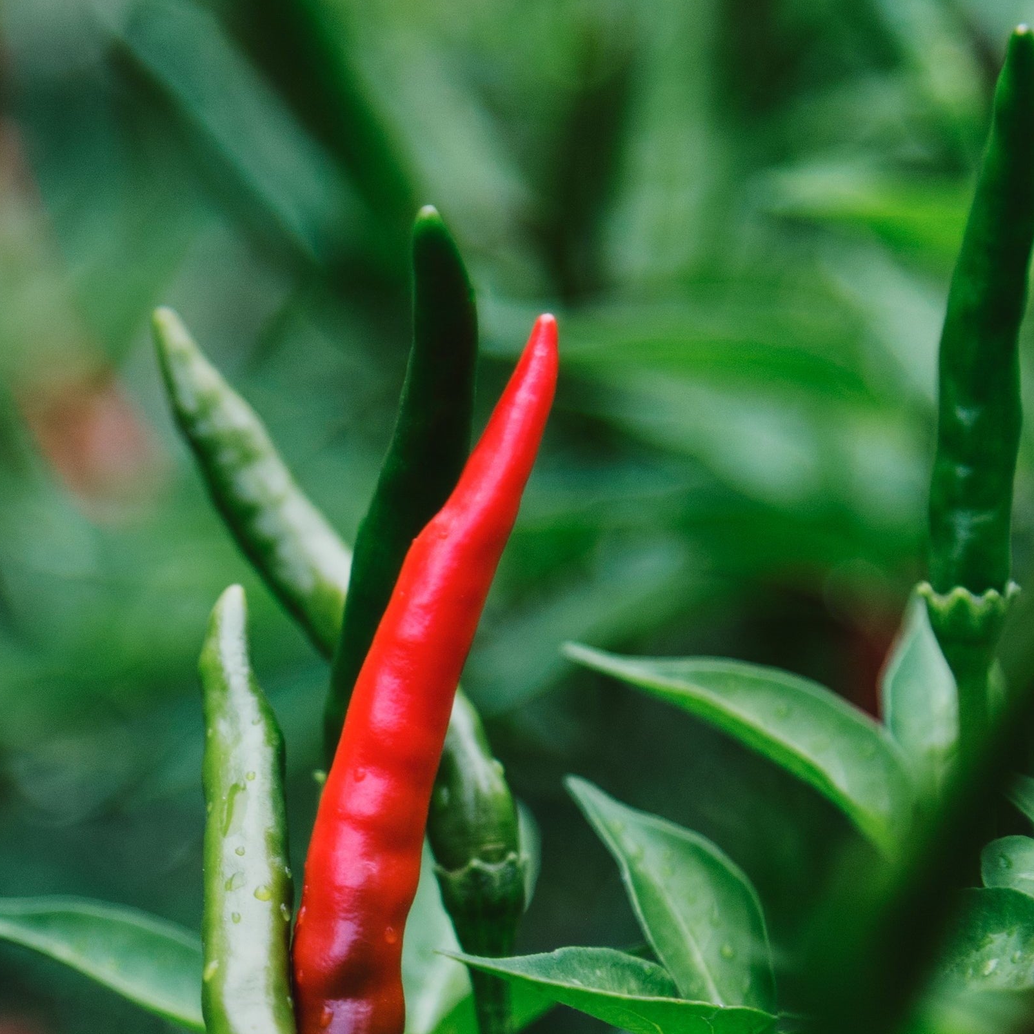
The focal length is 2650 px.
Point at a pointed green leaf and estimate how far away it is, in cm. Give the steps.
Position in the image: (785, 729)
Edge pixels: (570, 644), (911, 798)
Size in the image = sqrt((911 - 570)**2 + (798 - 644)**2) = 374 px
Real size ~ 3.1 cm
Distance = focal length * real size / size in the image = 2650 * 3.1 / 374 = 22.0 cm
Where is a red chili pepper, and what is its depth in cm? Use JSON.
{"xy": [397, 776], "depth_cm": 20.1}
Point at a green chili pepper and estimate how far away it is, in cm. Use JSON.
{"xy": [253, 993], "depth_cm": 19.9}
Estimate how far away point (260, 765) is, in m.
0.20
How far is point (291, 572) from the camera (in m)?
0.23
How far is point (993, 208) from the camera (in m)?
0.20
